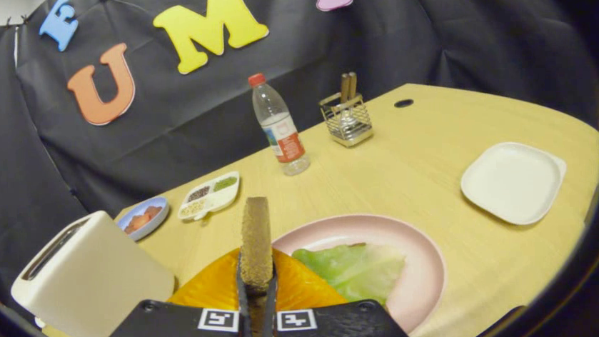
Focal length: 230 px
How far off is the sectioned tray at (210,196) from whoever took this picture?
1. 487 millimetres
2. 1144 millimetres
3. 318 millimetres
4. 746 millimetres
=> 1
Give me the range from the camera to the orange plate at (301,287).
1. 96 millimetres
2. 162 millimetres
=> 1
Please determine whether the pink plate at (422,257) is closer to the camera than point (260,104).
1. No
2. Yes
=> 2
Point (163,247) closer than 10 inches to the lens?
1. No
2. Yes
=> 1
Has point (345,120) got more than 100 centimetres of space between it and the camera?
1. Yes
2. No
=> 2
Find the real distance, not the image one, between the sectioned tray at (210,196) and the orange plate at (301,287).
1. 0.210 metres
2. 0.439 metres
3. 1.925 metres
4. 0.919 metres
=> 2
